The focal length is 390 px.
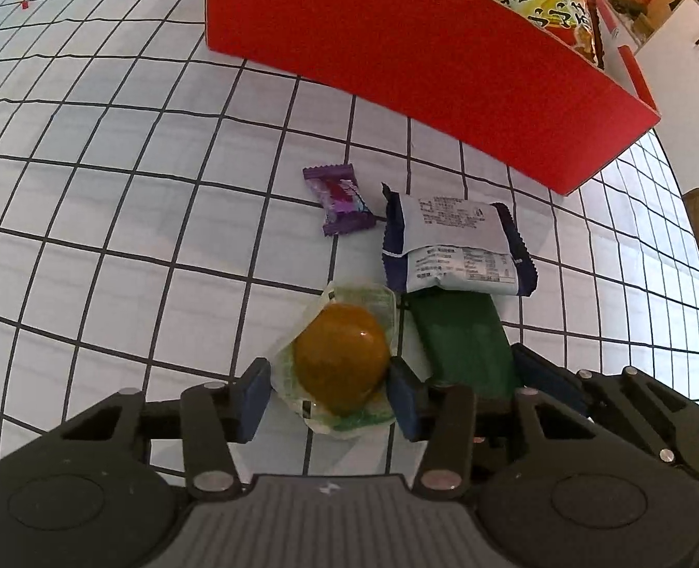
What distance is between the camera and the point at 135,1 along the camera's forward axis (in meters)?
0.216

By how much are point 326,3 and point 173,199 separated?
5.16 inches

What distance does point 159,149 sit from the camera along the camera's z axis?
18.4cm

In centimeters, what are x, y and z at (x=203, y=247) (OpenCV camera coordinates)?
(-6.9, -1.7, 17.5)

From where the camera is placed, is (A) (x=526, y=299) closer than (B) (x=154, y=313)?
No

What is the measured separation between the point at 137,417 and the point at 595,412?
0.175 metres

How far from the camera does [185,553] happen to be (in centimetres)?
4.1

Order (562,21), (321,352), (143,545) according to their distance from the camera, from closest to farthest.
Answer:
(143,545) < (321,352) < (562,21)

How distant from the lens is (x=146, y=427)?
82mm

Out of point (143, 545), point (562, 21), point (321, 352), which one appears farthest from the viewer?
point (562, 21)

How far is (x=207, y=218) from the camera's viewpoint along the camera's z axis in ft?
0.589

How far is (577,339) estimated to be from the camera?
0.217 metres

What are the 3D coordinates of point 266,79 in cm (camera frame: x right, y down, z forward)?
(-5.1, -12.9, 21.7)

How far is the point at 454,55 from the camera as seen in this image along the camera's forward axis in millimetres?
175

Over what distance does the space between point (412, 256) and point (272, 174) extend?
8.5 cm

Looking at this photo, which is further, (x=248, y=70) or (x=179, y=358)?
(x=248, y=70)

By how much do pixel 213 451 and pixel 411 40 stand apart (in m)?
0.202

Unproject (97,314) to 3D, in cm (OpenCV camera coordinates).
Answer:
(-11.5, 1.5, 15.1)

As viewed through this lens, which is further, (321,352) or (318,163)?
(318,163)

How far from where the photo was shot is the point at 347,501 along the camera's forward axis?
0.184ft

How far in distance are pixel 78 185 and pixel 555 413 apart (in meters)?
0.228

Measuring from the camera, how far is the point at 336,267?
18.9 centimetres

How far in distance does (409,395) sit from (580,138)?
0.193 m
